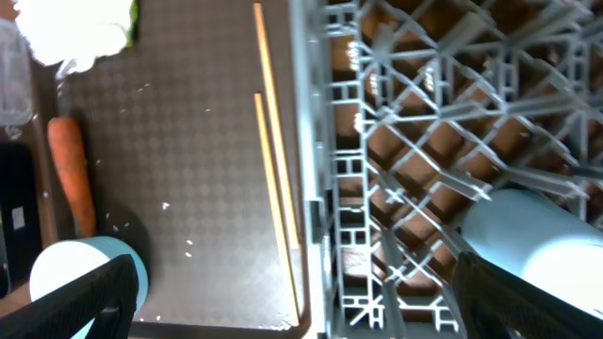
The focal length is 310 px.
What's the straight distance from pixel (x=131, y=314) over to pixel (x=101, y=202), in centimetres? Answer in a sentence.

Between pixel (x=131, y=314) and pixel (x=101, y=202), the distance is 31.8 centimetres.

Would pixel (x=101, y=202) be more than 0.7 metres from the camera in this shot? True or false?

False.

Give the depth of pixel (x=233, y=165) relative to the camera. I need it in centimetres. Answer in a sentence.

Seen from the camera, pixel (x=233, y=165) lies at a depth of 31.3 centimetres.

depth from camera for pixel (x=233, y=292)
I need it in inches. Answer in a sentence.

From the lens, pixel (x=233, y=292) is about 13.0 inches away.

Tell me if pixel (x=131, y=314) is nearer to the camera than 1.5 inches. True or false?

False.

